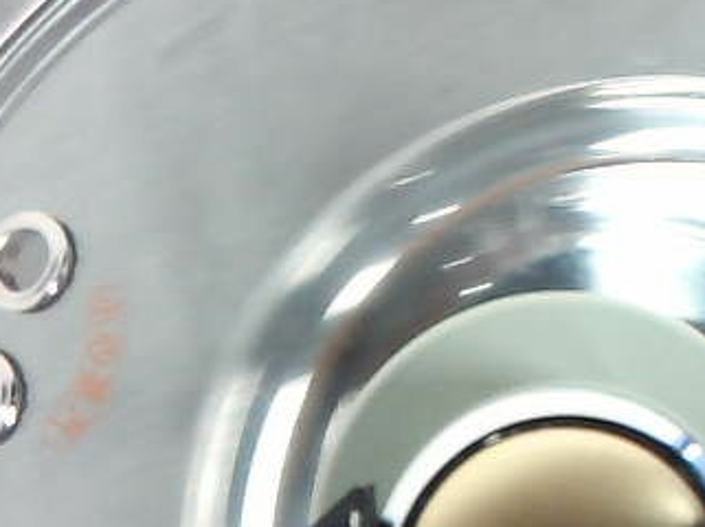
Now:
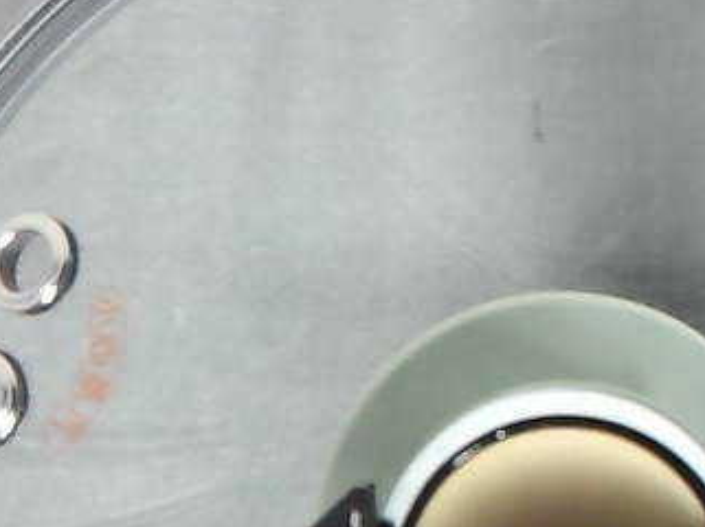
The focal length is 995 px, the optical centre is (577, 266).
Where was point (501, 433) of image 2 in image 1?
moved
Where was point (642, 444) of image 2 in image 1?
moved
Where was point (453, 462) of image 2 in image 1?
moved
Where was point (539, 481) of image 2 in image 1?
moved
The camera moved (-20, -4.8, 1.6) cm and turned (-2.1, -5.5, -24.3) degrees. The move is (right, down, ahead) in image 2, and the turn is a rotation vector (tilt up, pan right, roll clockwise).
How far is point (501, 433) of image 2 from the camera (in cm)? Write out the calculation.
Match in image 1: it moved, so can't triangulate
Depth ≈ 11.5 cm
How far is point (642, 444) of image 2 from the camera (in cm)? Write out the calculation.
Match in image 1: it moved, so can't triangulate
Depth ≈ 11.5 cm
